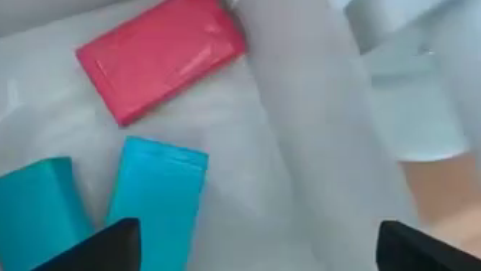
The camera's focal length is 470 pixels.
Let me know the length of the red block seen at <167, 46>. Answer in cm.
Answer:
6.1
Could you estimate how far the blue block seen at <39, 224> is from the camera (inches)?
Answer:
6.8
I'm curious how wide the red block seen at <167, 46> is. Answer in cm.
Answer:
3.5
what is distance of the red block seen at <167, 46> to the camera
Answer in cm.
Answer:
18.7
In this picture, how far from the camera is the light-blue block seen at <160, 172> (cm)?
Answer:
18.3
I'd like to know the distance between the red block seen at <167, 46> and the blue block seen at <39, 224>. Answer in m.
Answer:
0.084
